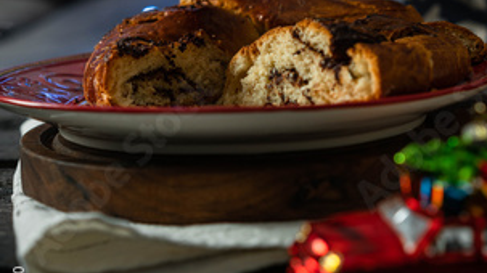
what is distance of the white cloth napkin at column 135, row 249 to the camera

52.1 centimetres

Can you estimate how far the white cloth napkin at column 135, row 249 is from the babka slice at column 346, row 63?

14.9 centimetres

